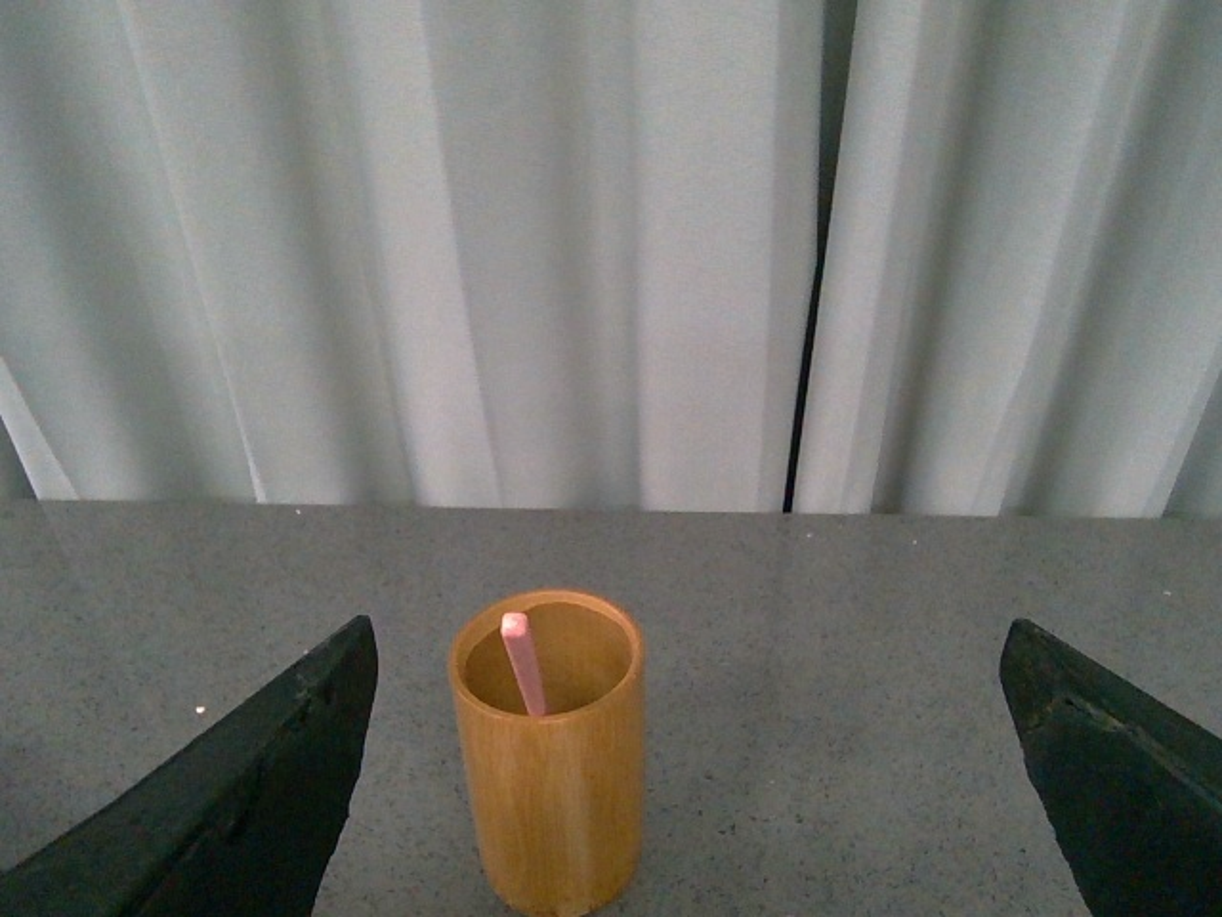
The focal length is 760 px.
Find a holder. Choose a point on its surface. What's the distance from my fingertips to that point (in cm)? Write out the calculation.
Where the fingertips would meet: pixel (672, 640), depth ≈ 10.0 cm
Holder: pixel (550, 759), depth ≈ 29.2 cm
Forward = object depth - fingertip depth = 29.2 - 10.0 = 19.2 cm
Right of the fingertips ≈ -3.2 cm
Down from the fingertips ≈ 8.9 cm
Total distance = √(forward² + right² + down²) = √(19.2² + (-3.2)² + 8.9²) = 21.4 cm
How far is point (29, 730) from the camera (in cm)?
44.7
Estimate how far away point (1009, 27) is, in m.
0.475
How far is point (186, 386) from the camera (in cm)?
64.9
